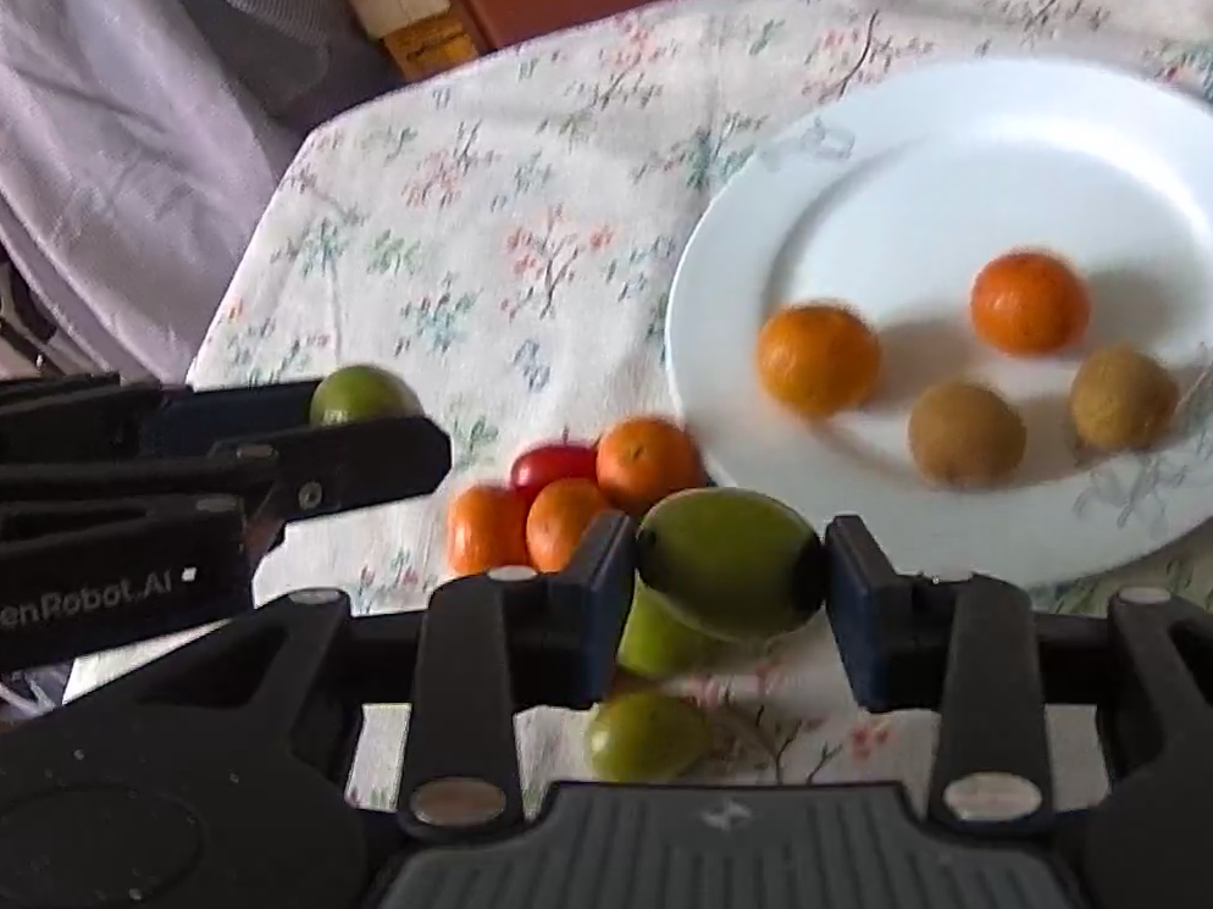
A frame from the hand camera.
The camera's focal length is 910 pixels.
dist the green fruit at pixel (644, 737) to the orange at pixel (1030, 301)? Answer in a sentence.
I get 150 mm.

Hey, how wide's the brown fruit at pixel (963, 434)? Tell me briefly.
Roughly 31 mm.

